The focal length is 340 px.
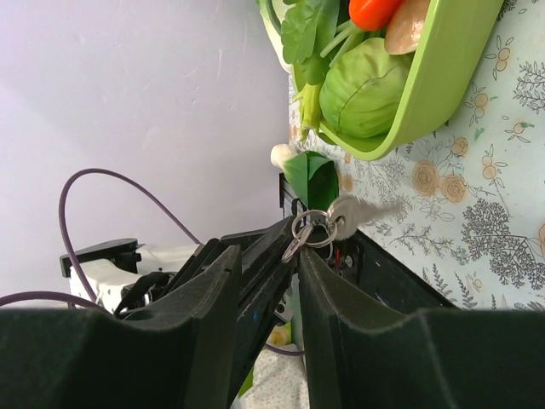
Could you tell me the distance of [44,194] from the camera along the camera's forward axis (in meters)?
0.731

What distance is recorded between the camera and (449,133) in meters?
0.315

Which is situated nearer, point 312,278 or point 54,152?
point 312,278

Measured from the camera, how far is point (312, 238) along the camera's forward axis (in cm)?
16.4

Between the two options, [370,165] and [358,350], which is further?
[370,165]

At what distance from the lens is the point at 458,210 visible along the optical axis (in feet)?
1.037

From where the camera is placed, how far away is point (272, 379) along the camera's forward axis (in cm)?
84.9

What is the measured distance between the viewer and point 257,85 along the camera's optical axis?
30.24 inches

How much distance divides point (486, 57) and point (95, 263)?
20.23 inches

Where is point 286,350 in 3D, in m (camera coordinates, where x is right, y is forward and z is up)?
(0.038, 0.915, -0.390)

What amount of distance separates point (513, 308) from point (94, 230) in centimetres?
81.6

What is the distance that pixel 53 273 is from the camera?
0.796 m

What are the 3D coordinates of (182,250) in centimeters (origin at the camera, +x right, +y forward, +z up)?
(-14.8, 54.8, -6.8)

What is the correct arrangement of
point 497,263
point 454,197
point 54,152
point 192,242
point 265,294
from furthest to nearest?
point 192,242 → point 54,152 → point 454,197 → point 497,263 → point 265,294

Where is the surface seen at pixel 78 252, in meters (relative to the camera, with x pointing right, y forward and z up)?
(-0.287, 0.492, -0.066)

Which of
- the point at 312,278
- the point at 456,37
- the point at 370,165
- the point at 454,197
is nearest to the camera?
the point at 312,278

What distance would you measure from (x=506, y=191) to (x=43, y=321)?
0.314 meters

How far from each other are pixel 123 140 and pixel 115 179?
3.79 inches

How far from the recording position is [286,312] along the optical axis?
22.8 cm

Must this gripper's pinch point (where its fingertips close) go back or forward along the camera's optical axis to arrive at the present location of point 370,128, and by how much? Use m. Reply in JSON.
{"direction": "forward", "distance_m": 0.171}

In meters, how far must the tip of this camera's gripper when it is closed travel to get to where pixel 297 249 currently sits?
0.014

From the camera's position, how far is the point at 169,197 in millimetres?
804

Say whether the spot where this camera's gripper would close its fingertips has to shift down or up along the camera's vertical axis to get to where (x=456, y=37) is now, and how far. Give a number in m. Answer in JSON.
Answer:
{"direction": "up", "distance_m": 0.140}

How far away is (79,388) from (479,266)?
33.9cm

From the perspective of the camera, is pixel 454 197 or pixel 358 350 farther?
pixel 454 197

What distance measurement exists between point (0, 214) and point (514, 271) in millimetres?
910

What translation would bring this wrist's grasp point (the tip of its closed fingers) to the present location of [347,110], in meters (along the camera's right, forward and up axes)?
(0.071, 0.163, 0.110)
